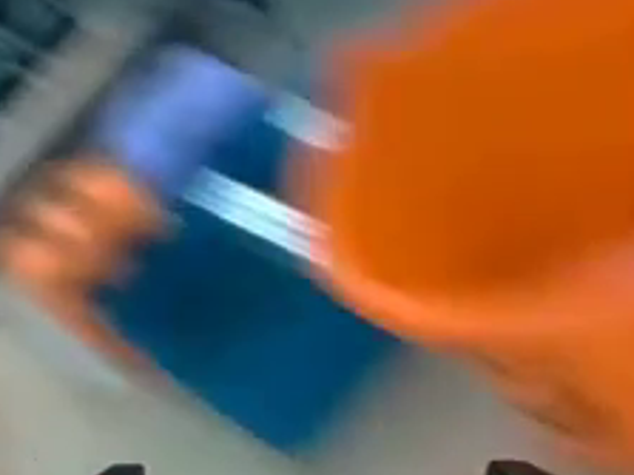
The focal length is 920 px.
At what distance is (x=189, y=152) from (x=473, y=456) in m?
0.231

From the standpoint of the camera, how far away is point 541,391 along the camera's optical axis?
0.911 feet

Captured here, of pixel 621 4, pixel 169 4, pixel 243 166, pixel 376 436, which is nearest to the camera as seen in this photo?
pixel 621 4

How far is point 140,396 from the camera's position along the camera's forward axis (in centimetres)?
50.0

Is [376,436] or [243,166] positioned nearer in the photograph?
[376,436]

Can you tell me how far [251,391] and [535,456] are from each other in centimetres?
11.8

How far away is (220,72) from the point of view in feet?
1.695

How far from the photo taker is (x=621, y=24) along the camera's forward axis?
33.7cm

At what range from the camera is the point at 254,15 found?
70.6 cm

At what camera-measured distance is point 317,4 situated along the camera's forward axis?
102.88 inches

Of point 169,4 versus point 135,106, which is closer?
point 135,106

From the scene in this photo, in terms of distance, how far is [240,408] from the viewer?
390mm

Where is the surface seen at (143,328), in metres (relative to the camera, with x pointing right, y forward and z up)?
(-0.090, 0.462, -0.047)

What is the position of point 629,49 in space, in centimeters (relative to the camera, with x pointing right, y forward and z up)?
(10.8, 34.2, 6.4)

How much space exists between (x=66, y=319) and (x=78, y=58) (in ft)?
1.400

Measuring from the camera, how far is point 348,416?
0.413 meters

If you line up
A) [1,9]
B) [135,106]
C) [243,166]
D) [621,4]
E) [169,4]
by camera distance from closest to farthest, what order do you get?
[621,4]
[243,166]
[135,106]
[169,4]
[1,9]

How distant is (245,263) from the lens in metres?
0.501

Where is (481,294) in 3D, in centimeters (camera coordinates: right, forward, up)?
(6.0, 35.0, -2.2)

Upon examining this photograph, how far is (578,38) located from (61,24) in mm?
2126

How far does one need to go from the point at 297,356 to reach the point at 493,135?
0.119 m

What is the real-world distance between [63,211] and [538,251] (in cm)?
26.4

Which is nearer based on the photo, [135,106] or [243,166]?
[243,166]
